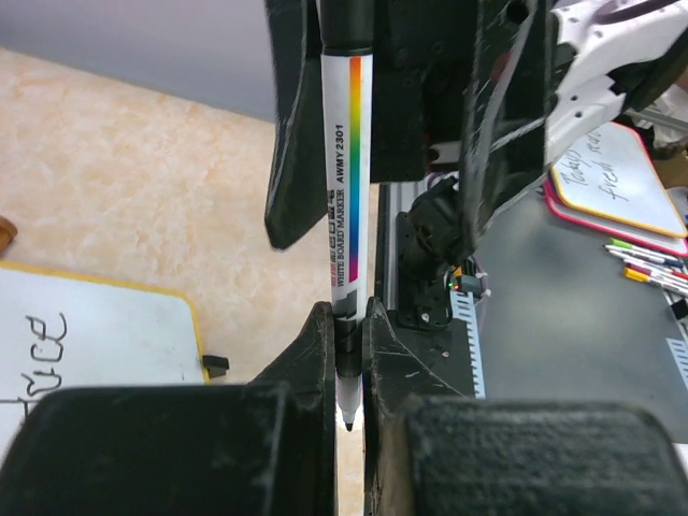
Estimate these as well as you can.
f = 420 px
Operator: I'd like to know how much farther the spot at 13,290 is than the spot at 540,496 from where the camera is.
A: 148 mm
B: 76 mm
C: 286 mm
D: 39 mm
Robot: C: 286 mm
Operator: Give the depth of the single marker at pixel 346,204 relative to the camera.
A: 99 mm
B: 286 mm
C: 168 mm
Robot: A: 99 mm
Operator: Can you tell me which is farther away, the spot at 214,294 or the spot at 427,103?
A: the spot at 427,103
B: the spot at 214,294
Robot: B: the spot at 214,294
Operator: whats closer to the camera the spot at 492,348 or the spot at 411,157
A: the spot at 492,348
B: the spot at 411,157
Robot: B: the spot at 411,157
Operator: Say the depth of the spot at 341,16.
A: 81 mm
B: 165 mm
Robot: A: 81 mm
